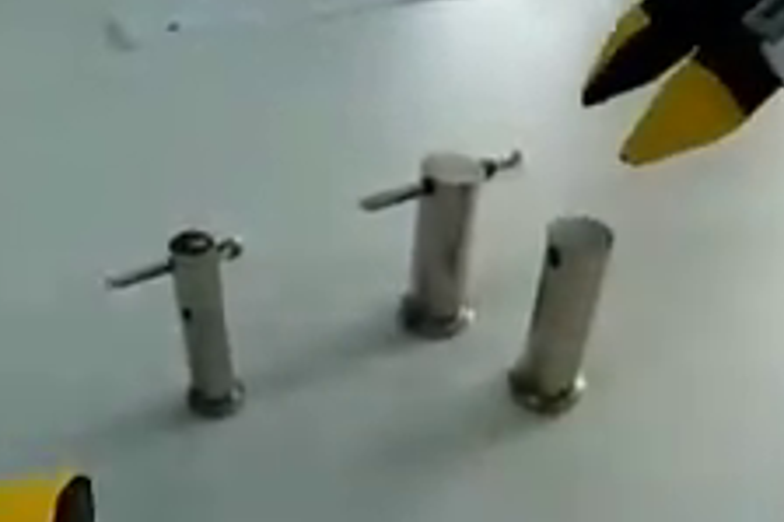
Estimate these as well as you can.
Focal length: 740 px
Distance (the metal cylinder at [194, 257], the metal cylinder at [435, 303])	9.6 centimetres
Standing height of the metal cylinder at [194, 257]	6.3 centimetres
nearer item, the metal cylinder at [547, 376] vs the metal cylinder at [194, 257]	the metal cylinder at [194, 257]
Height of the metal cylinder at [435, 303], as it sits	6.4 centimetres
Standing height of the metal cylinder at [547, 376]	6.4 centimetres
